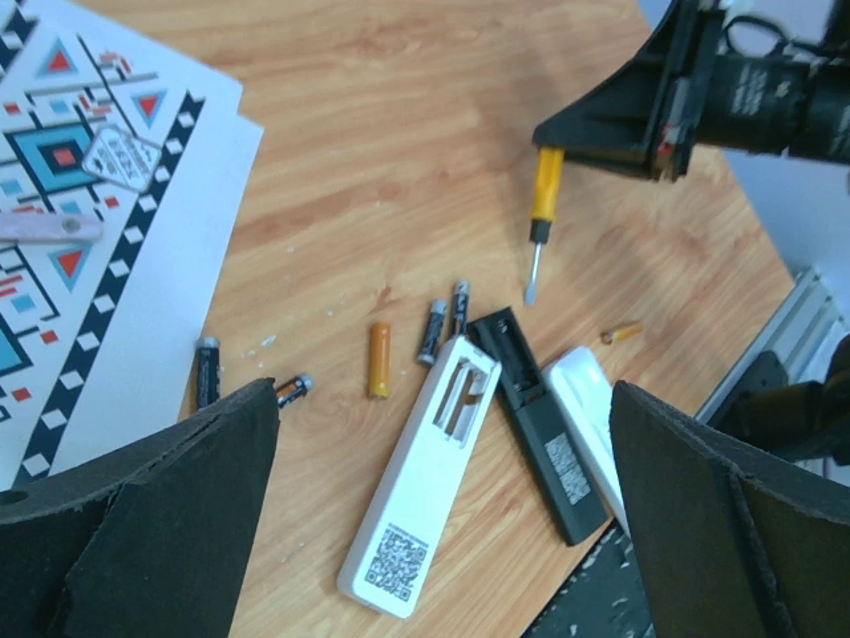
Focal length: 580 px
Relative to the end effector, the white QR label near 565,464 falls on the right.
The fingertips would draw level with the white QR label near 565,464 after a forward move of 7.6 cm.
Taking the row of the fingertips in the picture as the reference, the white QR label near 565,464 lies below it.
